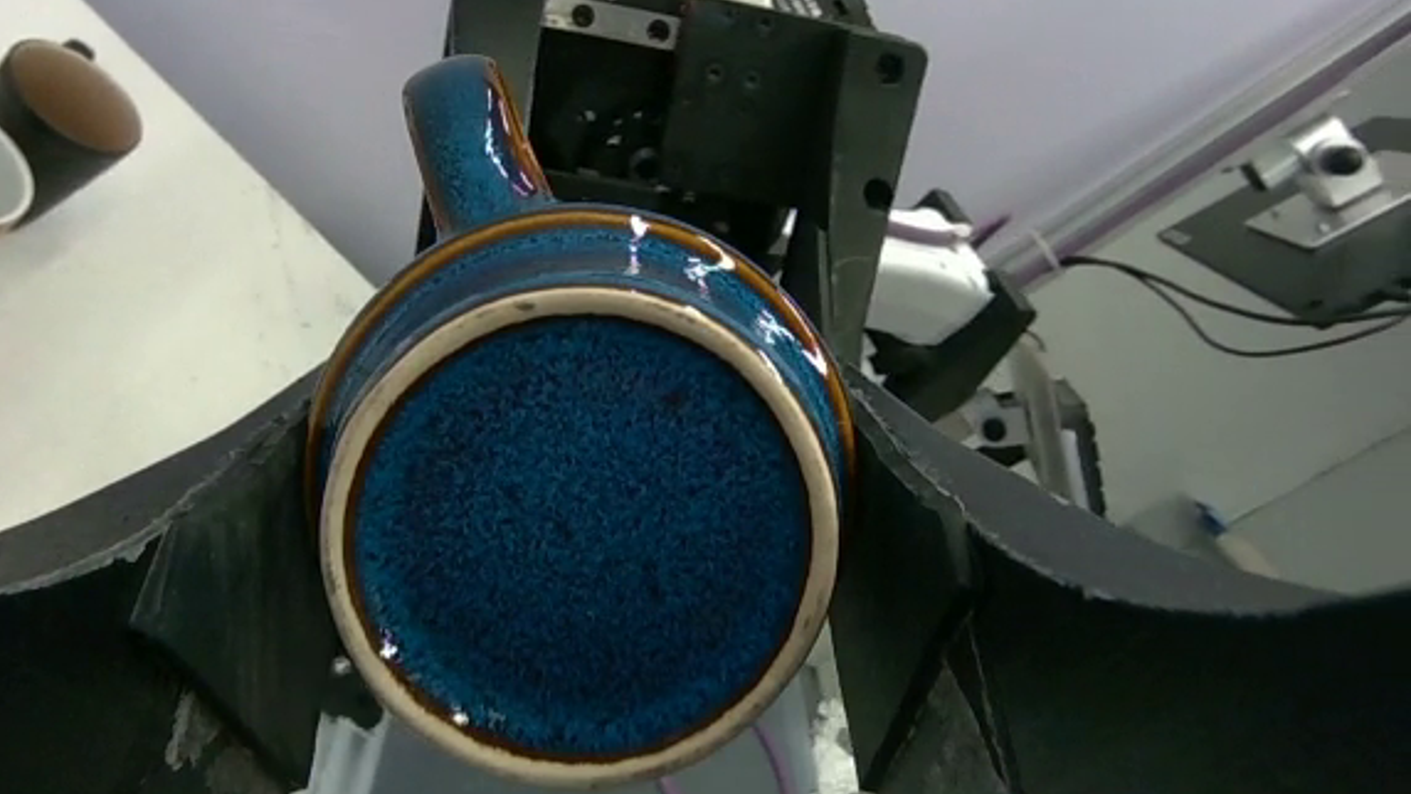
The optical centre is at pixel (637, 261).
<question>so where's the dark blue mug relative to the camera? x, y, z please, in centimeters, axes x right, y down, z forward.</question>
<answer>-0.5, 1.6, 9.3</answer>
